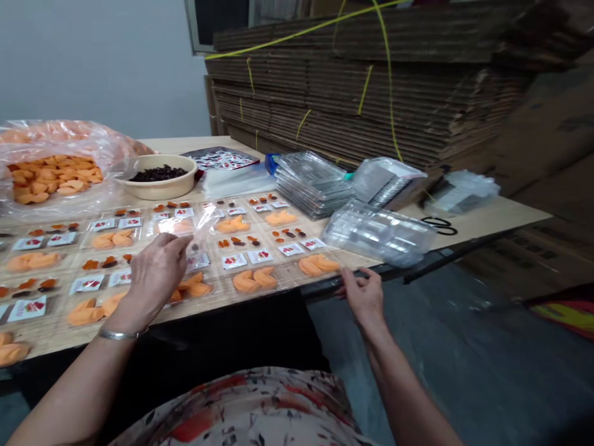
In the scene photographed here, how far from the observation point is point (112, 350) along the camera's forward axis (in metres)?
0.169

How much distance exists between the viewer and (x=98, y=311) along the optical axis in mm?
233

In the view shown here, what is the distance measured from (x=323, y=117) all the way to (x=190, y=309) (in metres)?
0.767

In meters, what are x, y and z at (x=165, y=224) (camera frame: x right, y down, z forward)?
(-0.326, 0.003, 0.425)

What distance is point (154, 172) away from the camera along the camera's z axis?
57.2 centimetres

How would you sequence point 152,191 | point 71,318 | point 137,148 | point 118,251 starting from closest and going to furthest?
point 71,318
point 118,251
point 152,191
point 137,148

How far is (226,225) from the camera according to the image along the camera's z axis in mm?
467

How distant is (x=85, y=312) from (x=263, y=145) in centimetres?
98.0

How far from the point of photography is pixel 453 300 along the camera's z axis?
1.352 metres

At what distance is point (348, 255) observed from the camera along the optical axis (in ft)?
1.582

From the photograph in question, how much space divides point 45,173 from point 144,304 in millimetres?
692

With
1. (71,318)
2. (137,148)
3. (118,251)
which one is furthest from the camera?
(137,148)

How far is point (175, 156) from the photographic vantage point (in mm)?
602

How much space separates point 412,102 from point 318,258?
1.674ft

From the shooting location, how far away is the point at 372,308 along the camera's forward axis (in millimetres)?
340

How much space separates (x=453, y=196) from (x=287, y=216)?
465 mm

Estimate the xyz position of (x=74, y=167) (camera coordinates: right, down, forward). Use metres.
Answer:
(-0.719, -0.245, 0.495)

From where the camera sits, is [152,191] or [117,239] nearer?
[117,239]

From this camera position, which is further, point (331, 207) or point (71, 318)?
point (331, 207)

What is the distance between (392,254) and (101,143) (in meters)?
0.802

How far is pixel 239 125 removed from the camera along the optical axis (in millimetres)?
935

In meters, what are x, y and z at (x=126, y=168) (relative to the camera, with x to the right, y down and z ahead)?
(-0.449, -0.195, 0.436)
